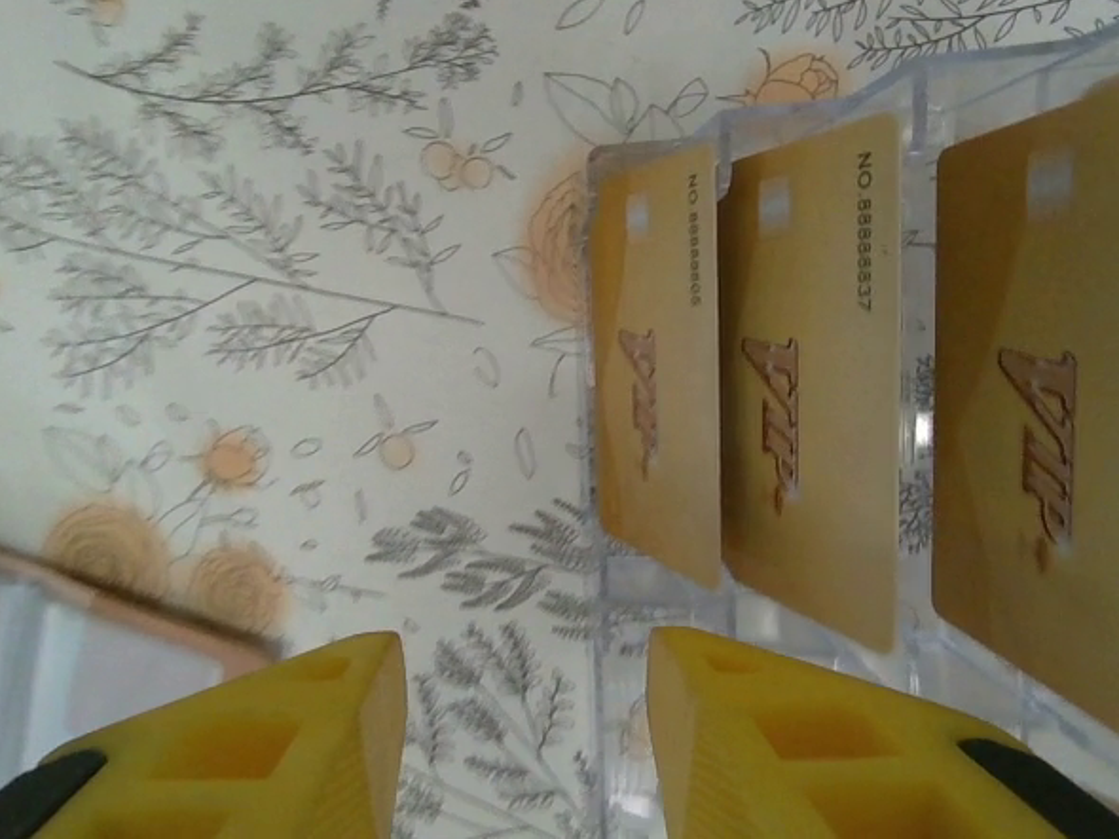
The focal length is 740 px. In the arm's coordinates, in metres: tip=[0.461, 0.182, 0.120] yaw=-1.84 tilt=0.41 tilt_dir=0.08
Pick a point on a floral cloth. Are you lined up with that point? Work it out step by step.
Floral cloth: pixel (243, 183)
Spot straight below the gripper: (579, 498)
Offset right in the picture ≈ -0.089 m
Offset up in the picture ≈ 0.085 m
Picture right, in the arm's axes = (cos(yaw), sin(yaw)) = (cos(-1.84), sin(-1.84)) = (-0.266, -0.964)
Picture up, in the arm's axes = (-sin(yaw), cos(yaw)) = (0.964, -0.266)
Move = offset right · picture right + offset up · picture up = -0.089 · (-0.266, -0.964) + 0.085 · (0.964, -0.266) = (0.106, 0.063) m
Target = tip + move = (0.461, 0.182) + (0.106, 0.063) = (0.567, 0.245) m
Distance to move = √(0.106² + 0.063²) = 0.123 m
Lined up (within 0.02 m)? 0.123 ≥ 0.02, so no
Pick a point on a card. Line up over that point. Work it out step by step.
Card: pixel (808, 211)
Spot straight below the gripper: (579, 498)
Offset right in the picture ≈ 0.044 m
Offset up in the picture ≈ 0.062 m
Picture right, in the arm's axes = (cos(yaw), sin(yaw)) = (cos(-1.84), sin(-1.84)) = (-0.266, -0.964)
Picture up, in the arm's axes = (-sin(yaw), cos(yaw)) = (0.964, -0.266)
Move = offset right · picture right + offset up · picture up = 0.044 · (-0.266, -0.964) + 0.062 · (0.964, -0.266) = (0.048, -0.059) m
Target = tip + move = (0.461, 0.182) + (0.048, -0.059) = (0.509, 0.123) m
Distance to move = √(0.048² + (-0.059)²) = 0.076 m
Lined up before moving (within 0.02 m)? 0.076 ≥ 0.02, so no
